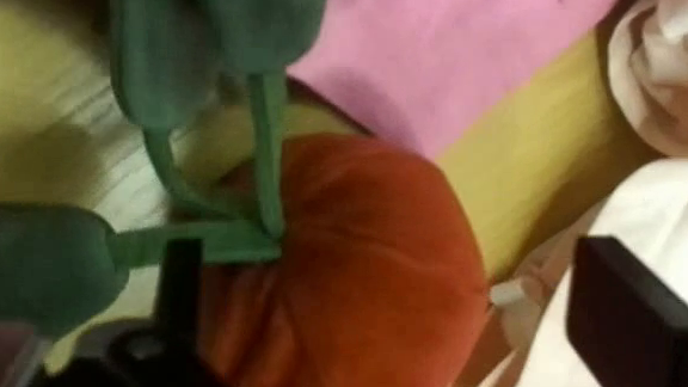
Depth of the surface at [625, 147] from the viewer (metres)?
0.285
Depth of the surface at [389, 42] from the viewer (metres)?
0.247
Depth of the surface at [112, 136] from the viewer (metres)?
0.246
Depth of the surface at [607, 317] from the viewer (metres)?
0.149
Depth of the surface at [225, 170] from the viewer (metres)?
0.254
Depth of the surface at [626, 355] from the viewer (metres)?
0.143
